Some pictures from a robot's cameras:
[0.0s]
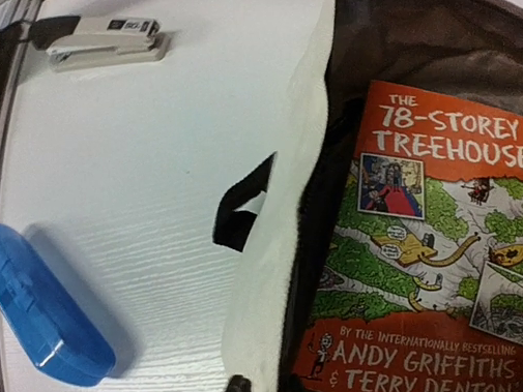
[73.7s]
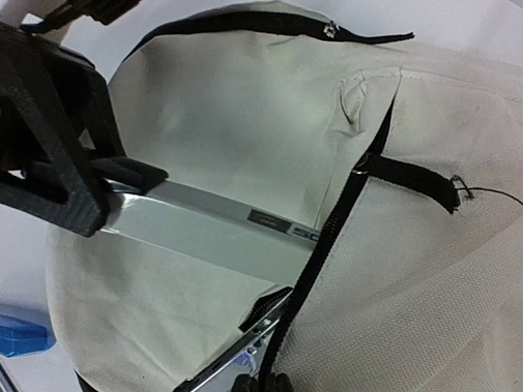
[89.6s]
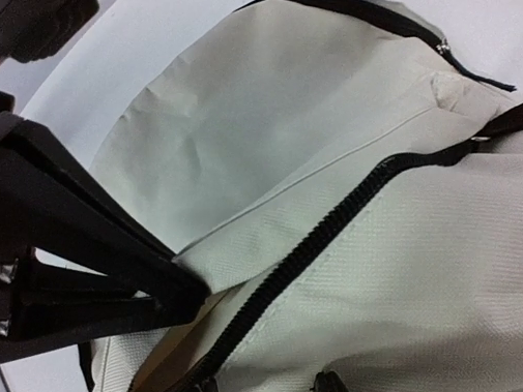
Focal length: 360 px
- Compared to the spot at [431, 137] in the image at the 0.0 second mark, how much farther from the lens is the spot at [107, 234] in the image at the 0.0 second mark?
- approx. 6.4 centimeters
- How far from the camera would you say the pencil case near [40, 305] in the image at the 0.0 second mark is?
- approx. 19.9 centimeters
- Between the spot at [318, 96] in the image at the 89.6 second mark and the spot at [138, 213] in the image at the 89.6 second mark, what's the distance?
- approx. 14.2 centimeters
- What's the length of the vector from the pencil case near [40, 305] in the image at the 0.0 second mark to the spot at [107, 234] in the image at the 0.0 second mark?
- approx. 8.1 centimeters
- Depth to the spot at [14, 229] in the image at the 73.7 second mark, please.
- approx. 38.7 centimeters
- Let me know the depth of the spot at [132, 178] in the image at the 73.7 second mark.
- approx. 12.8 centimeters
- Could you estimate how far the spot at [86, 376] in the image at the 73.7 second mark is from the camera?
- approx. 21.1 centimeters
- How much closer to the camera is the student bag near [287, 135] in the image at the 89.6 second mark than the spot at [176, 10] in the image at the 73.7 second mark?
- 14.6 centimeters
